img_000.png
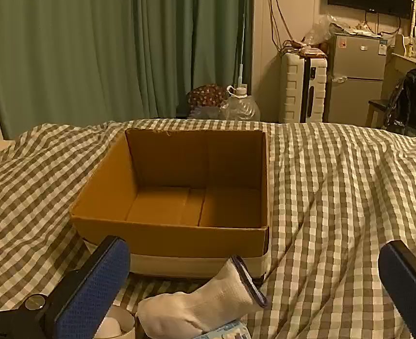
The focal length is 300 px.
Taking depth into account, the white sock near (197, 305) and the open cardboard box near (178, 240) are 6.7 cm apart.
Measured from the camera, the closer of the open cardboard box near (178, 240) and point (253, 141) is the open cardboard box near (178, 240).
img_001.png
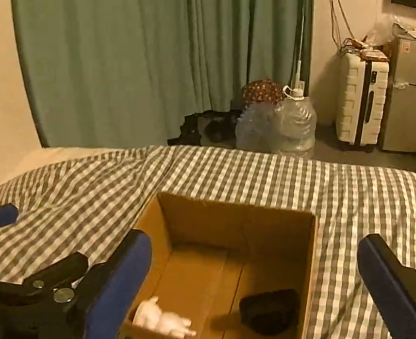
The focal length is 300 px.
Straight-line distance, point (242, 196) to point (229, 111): 199.6 cm.
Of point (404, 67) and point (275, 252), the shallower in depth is point (275, 252).
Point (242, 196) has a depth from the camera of 53.2 cm.
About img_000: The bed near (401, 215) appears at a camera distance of 31.1 cm.
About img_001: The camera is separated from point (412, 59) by 143.0 cm.
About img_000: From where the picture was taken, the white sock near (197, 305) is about 26.4 cm away.
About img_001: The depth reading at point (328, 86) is 207.3 cm.
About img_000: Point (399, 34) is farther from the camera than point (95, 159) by 135.7 cm.
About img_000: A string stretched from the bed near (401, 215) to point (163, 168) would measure 35.9 cm.
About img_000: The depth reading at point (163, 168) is 48.1 cm.
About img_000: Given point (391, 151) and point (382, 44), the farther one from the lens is point (382, 44).
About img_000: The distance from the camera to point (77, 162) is 48.8 cm.
